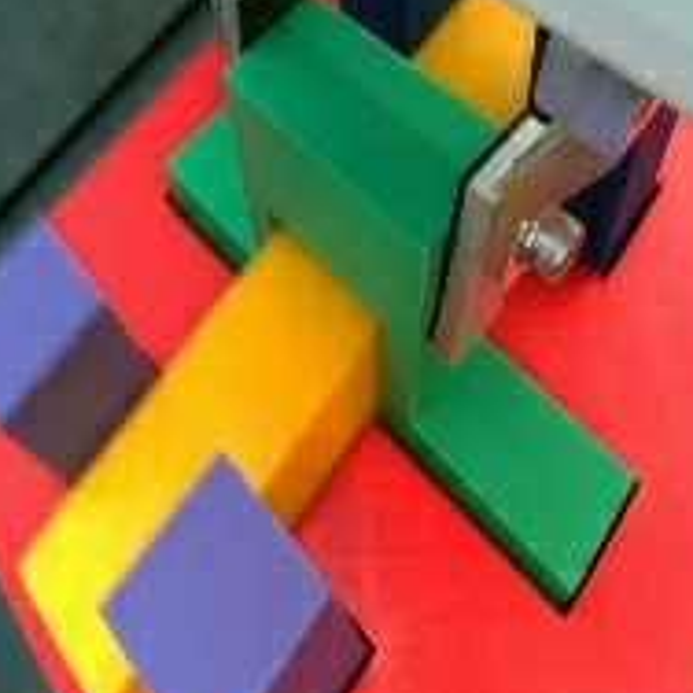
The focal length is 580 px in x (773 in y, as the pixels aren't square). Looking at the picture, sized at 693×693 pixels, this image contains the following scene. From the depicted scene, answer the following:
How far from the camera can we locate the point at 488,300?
129mm

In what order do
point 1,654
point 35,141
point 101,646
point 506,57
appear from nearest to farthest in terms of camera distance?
point 101,646 < point 506,57 < point 1,654 < point 35,141

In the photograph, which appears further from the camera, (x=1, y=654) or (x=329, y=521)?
(x=1, y=654)

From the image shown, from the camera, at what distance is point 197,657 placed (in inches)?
3.68

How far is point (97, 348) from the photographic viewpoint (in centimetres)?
12.9

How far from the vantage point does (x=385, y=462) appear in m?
0.160

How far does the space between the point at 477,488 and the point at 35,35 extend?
280mm

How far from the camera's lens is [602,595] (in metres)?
0.140

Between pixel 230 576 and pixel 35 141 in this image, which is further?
pixel 35 141

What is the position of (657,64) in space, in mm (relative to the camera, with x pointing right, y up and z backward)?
(33, 23, -62)

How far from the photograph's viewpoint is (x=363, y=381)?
15.1 centimetres

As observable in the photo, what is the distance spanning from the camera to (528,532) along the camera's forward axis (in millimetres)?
149

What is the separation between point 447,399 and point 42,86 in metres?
0.253

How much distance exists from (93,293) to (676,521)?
0.144 m

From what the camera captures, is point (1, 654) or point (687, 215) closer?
point (687, 215)

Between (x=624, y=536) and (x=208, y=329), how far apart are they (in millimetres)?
111

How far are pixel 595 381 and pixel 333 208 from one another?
0.082 metres

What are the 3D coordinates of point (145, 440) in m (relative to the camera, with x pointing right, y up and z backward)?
(-0.049, -0.017, -0.140)

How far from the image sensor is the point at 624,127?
91 mm

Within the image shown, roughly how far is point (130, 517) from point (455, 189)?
92 mm

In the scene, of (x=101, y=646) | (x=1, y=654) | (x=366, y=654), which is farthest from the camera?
(x=1, y=654)

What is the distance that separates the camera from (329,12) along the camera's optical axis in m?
0.146

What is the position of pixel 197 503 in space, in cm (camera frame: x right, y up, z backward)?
(-2.7, -2.1, -10.3)
